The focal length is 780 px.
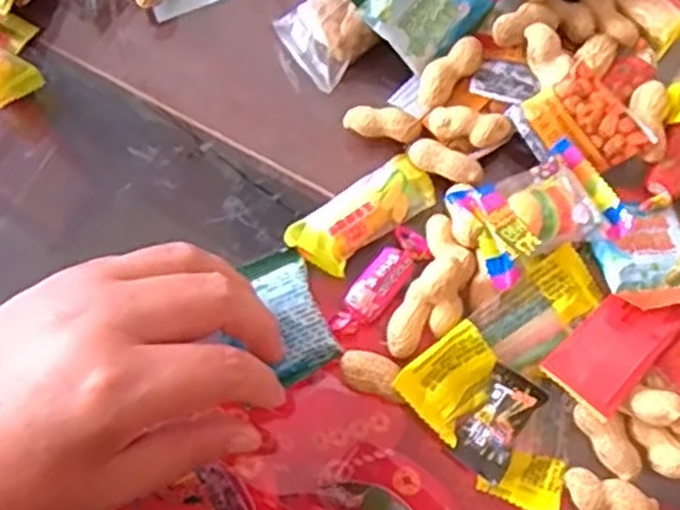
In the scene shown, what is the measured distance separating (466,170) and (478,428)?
4.51 inches

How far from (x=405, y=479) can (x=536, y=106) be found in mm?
286

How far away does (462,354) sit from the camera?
1.091 feet

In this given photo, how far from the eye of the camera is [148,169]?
0.383 metres

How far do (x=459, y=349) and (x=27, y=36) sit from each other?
10.62 inches

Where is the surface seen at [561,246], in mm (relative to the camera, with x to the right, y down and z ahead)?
(96, -4, 337)

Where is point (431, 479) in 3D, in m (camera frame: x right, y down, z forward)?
(0.063, 0.156, 0.543)

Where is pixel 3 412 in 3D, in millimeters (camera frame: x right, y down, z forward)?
(-116, 55, 272)

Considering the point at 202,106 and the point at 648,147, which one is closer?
the point at 648,147

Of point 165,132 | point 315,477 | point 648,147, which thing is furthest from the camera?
point 315,477

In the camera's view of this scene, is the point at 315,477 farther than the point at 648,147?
Yes

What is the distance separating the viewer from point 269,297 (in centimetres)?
34.8

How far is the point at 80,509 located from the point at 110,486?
1.3 cm

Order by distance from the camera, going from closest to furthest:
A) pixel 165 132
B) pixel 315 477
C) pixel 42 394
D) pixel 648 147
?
pixel 42 394, pixel 648 147, pixel 165 132, pixel 315 477

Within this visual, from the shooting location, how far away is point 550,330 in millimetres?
334

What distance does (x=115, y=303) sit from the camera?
0.282 meters

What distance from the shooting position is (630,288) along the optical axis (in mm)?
330

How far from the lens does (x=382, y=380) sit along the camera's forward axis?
0.332m

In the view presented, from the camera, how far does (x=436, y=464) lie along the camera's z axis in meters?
0.543

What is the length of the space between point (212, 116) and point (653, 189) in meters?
0.213

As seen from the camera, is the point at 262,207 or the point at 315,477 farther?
the point at 315,477

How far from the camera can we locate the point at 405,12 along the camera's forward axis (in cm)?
35.9

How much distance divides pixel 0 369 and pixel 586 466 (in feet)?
0.774
